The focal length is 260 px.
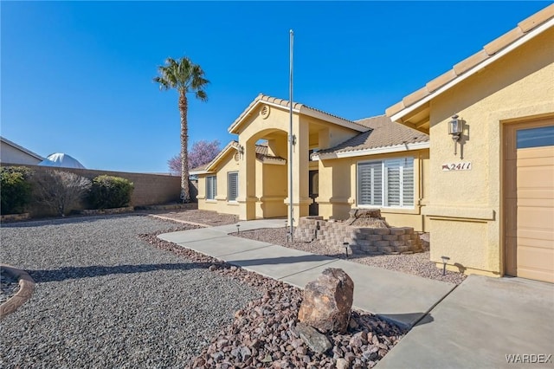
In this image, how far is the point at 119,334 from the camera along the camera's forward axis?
11.1ft

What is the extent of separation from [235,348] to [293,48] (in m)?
9.64

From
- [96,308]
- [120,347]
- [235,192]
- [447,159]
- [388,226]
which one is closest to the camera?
[120,347]

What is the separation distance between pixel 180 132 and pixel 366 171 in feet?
61.3

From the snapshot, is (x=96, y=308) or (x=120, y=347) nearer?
(x=120, y=347)

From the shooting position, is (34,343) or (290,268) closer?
(34,343)

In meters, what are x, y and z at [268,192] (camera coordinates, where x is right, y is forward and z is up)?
(-0.51, 15.76, -0.51)

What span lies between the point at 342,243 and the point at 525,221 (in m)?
4.25

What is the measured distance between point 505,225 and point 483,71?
10.3ft

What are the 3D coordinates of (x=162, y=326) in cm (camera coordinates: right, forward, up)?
(-160, 357, -199)

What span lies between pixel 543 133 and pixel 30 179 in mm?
22748

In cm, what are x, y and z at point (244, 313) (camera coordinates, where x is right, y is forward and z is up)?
(-50, 393, -198)

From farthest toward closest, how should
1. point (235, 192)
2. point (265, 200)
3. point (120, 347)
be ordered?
point (235, 192), point (265, 200), point (120, 347)

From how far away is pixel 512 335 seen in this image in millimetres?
3145

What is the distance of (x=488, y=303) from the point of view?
401 cm

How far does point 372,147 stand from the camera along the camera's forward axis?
10.9m

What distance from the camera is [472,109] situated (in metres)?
5.39

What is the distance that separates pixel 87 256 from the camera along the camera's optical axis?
23.7 feet

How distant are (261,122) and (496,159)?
10.8 metres

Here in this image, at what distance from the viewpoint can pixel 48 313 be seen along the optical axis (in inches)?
156

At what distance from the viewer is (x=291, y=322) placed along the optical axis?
11.3ft

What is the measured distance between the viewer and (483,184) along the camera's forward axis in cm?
522

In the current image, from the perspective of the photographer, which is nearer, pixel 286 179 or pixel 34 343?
pixel 34 343
